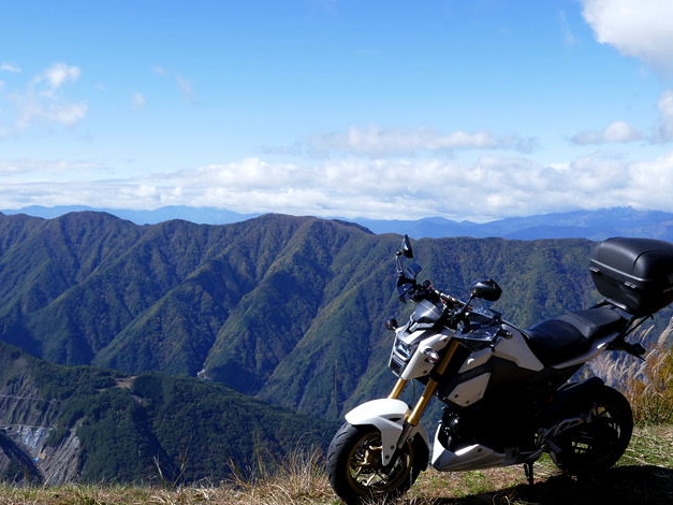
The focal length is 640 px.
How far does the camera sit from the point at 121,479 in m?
6.16

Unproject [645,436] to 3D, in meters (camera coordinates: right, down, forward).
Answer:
(3.06, 1.83, 6.56)

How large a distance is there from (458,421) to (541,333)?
1084mm

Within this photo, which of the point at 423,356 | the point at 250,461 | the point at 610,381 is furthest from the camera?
the point at 610,381

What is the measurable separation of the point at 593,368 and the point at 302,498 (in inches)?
163

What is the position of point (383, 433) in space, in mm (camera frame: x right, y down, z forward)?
(346, 1346, 4786)

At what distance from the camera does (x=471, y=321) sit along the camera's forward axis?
511cm

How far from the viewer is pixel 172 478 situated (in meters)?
5.69

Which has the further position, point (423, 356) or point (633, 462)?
point (633, 462)

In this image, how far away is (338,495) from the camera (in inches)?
192

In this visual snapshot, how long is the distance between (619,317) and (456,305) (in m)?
1.79

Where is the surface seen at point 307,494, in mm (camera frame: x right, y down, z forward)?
(-232, 1901, 5016)

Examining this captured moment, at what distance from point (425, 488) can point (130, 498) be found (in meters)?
2.47

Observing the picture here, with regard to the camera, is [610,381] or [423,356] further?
[610,381]

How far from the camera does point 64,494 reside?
5059 mm

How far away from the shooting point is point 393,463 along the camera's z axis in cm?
495

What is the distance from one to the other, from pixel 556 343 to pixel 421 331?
1289 millimetres

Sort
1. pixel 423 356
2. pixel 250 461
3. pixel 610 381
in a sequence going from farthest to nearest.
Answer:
pixel 610 381
pixel 250 461
pixel 423 356

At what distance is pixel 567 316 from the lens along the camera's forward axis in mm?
6085

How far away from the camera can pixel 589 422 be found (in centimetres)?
560

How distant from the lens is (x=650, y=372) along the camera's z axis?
8.36 meters

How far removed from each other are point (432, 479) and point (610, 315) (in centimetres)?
215
